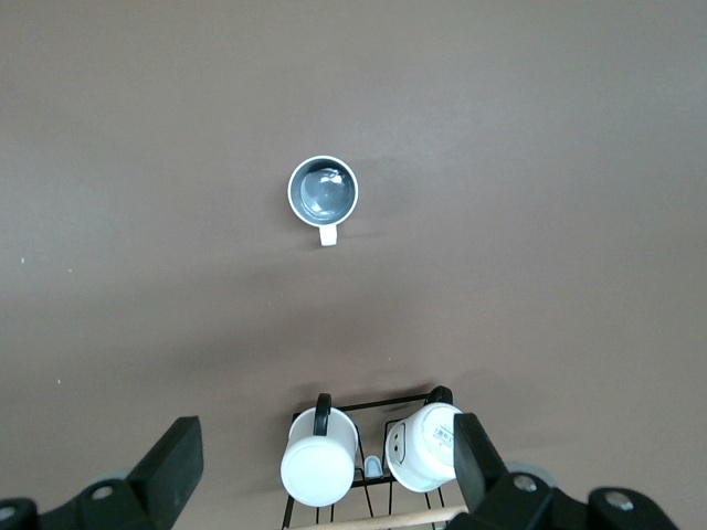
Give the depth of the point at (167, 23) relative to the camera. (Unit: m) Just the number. 0.553
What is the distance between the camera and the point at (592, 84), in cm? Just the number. 56.7
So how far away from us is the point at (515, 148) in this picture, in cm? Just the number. 58.0
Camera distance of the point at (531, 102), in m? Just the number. 0.571
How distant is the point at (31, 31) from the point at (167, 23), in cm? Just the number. 17.7
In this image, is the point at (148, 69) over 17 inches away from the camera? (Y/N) Y
